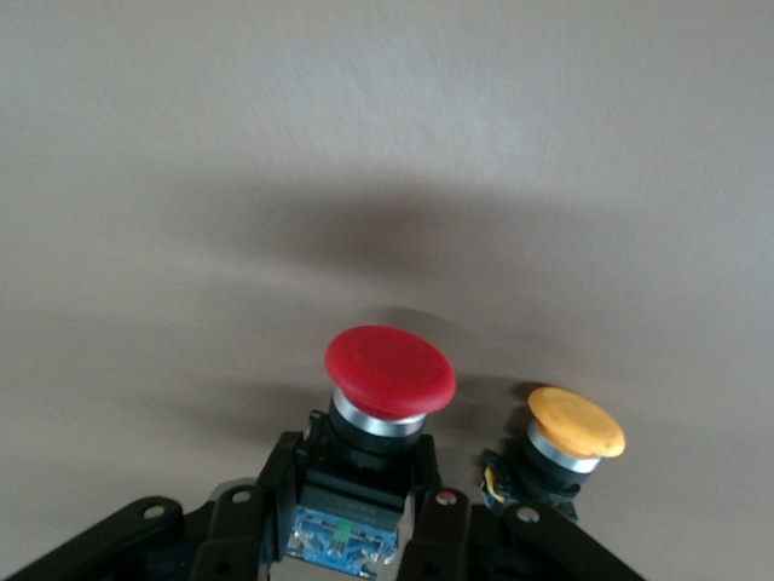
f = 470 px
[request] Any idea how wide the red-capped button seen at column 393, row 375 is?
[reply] ~3.8 cm
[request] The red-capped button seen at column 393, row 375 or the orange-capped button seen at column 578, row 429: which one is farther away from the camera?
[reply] The orange-capped button
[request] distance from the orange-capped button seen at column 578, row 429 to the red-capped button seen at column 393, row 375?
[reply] ~9.1 cm
